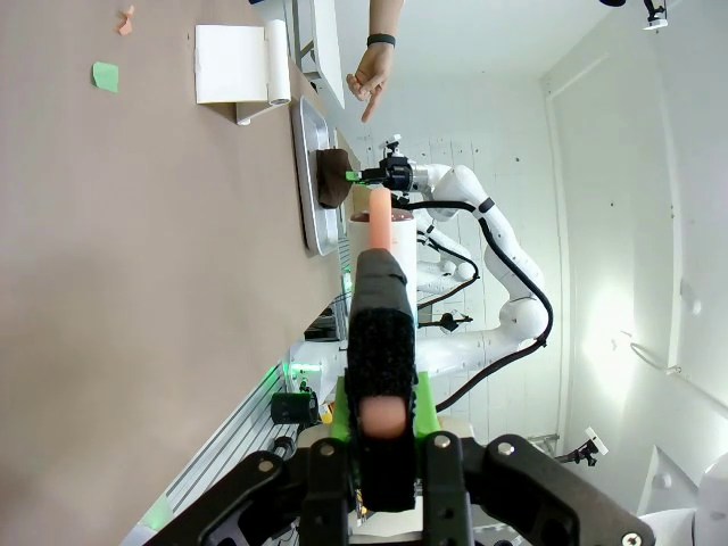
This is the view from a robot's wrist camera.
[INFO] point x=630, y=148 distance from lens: 254.0 cm
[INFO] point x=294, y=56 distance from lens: 153.1 cm
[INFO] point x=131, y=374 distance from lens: 27.2 cm
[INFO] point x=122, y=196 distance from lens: 27.3 cm
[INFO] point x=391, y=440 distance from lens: 11.3 cm
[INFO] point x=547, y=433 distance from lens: 425.8 cm
